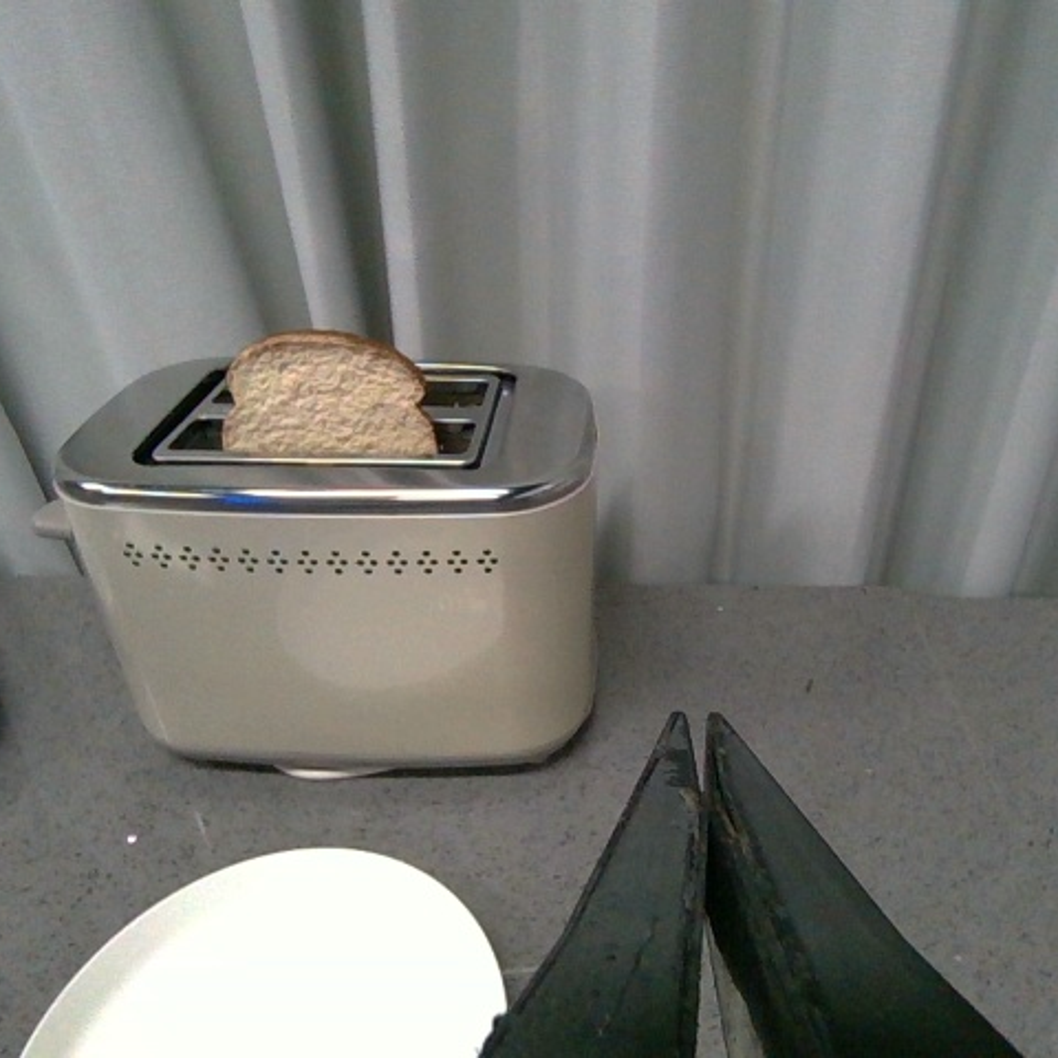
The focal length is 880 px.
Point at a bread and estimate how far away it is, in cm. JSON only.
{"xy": [314, 391], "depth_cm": 41.8}
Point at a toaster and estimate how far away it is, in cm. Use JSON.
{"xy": [318, 616], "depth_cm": 40.9}
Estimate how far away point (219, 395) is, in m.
0.461
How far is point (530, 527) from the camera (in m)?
0.391
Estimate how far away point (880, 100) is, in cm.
47.7
